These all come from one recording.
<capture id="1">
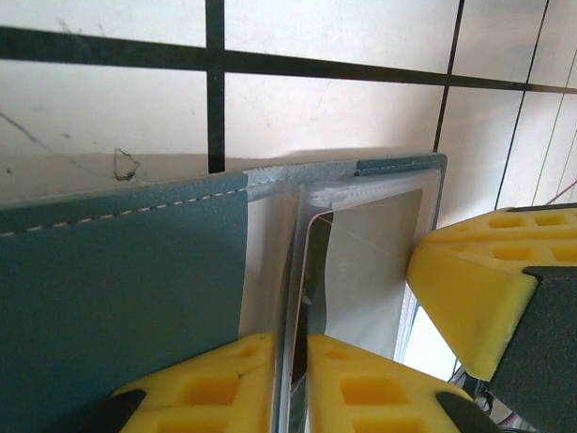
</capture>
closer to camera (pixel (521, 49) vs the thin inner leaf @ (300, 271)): the thin inner leaf @ (300, 271)
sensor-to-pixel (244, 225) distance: 78mm
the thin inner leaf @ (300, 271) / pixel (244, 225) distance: 20mm
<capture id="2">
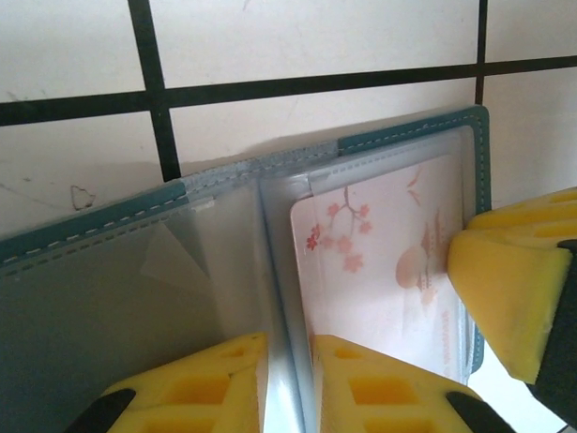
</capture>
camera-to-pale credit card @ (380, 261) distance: 99mm
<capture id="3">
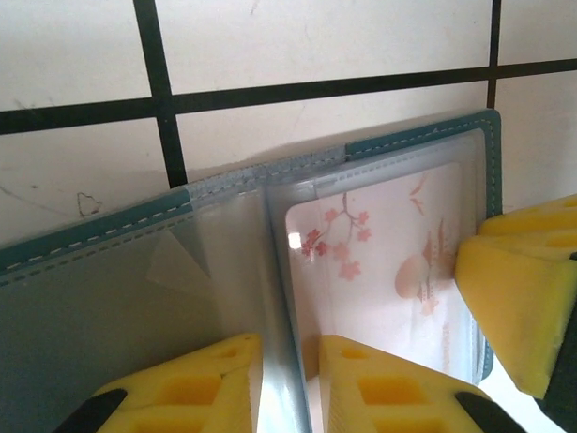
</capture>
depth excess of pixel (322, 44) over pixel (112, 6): 20mm
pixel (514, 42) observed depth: 116mm
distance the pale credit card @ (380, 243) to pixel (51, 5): 88mm
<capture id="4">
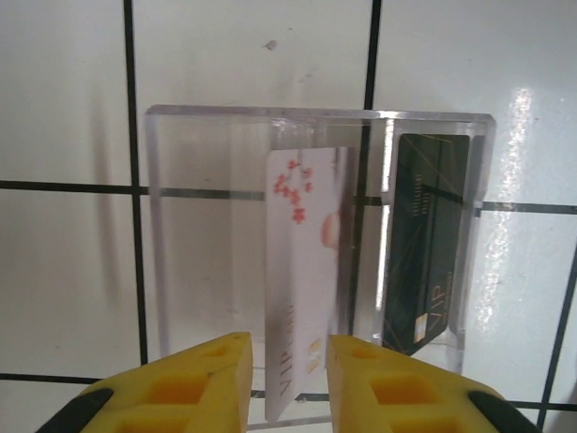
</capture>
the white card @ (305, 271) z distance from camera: 123mm
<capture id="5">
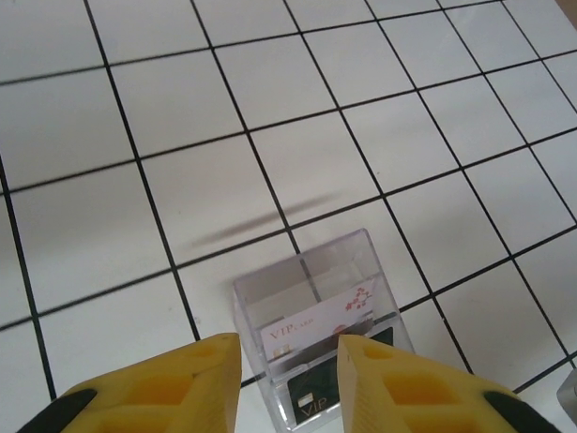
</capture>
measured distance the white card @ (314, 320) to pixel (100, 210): 188mm
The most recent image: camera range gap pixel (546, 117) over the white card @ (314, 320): 189mm
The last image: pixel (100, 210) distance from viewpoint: 292mm
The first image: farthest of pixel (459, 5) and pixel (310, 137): pixel (459, 5)
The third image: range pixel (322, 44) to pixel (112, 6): 45mm
